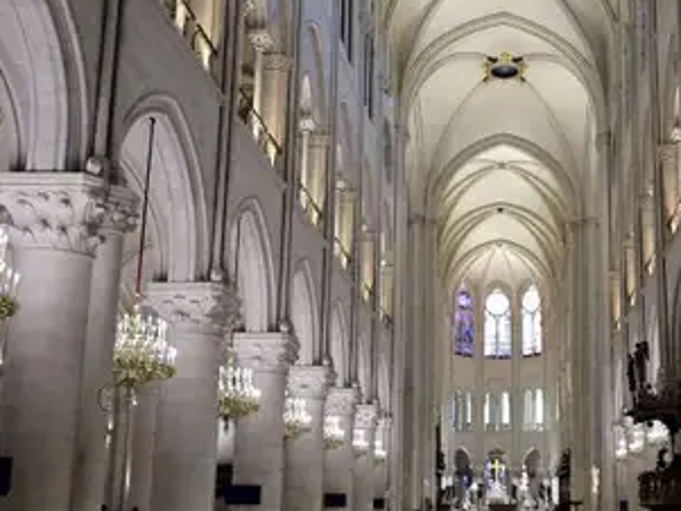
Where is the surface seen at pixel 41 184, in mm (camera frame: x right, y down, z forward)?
(-2917, -668, 9629)

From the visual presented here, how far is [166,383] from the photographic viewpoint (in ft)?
43.9

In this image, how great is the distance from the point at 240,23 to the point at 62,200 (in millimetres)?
6179

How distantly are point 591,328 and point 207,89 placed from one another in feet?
79.1

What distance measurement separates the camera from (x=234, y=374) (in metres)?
14.7

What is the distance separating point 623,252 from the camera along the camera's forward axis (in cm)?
2713

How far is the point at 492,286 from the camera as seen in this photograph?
61.8 meters

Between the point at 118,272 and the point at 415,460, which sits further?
the point at 415,460

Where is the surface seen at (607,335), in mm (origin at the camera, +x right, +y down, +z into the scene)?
(9774, 2918, 31267)

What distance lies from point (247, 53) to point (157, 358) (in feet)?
24.9

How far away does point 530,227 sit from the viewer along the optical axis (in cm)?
5071

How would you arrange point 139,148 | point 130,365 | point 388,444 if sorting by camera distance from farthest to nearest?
1. point 388,444
2. point 139,148
3. point 130,365

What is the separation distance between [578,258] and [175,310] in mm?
28160

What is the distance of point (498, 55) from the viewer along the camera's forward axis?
35.9m

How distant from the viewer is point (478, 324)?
61101 mm

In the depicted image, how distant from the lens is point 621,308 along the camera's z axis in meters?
27.6

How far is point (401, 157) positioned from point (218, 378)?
21.3 metres

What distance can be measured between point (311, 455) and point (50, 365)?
10.6 metres

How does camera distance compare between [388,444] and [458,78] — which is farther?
[458,78]

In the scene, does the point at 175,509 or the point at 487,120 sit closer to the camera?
the point at 175,509

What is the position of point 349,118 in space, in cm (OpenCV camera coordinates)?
(36, -367, 2496)

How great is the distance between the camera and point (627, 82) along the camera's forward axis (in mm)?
26242

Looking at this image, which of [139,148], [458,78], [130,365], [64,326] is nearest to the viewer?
[64,326]
